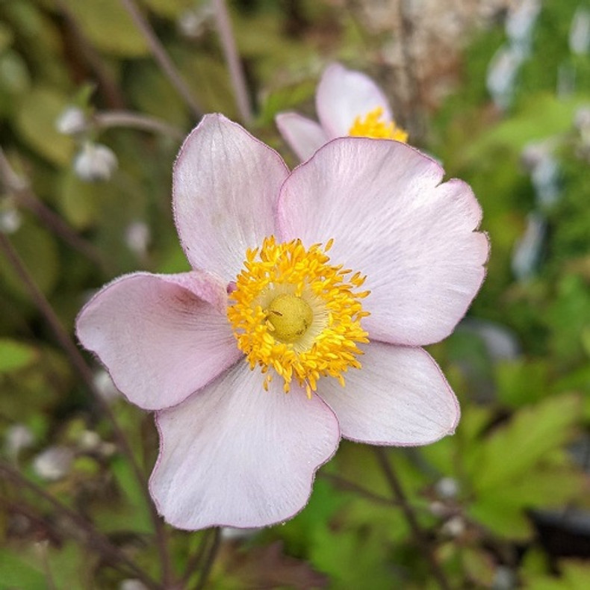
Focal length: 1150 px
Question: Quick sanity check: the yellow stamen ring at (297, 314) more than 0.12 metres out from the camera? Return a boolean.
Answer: True

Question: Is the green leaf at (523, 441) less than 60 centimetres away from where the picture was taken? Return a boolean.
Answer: True

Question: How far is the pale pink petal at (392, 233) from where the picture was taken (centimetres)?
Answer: Around 17.5 centimetres

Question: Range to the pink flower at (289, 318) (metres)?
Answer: Around 0.179 metres

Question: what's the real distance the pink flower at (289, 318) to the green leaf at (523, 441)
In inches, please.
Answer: Around 4.4 inches

